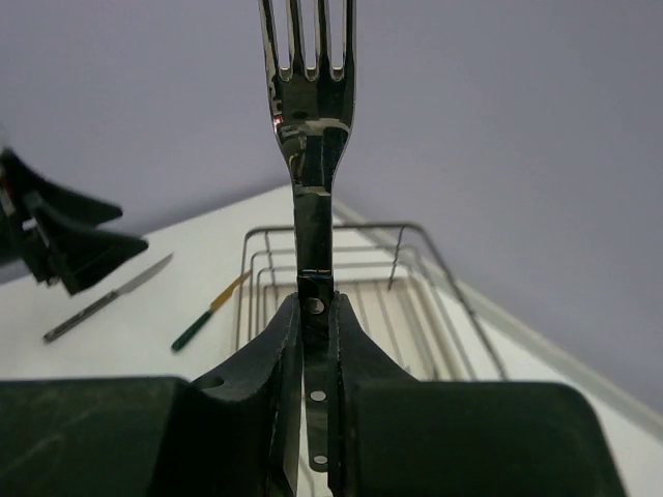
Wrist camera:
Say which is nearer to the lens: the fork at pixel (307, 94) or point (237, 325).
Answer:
The fork at pixel (307, 94)
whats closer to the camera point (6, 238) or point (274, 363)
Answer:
Point (274, 363)
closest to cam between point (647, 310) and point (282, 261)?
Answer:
Point (647, 310)
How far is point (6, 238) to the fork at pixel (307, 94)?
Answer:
Roughly 13.4 inches
